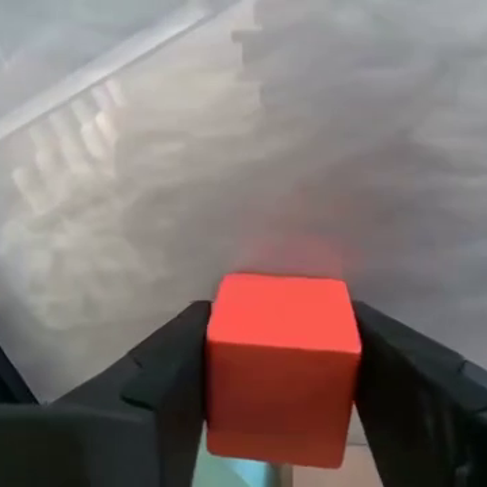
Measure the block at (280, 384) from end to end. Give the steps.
Actual size ~ 4.0 cm
Edges: (276, 461), (288, 276)
Size in pixels = sqrt((288 - 276)**2 + (461 - 276)**2) = 185 px
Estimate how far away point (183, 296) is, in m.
0.117
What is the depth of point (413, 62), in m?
0.088
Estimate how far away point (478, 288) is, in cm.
10.3
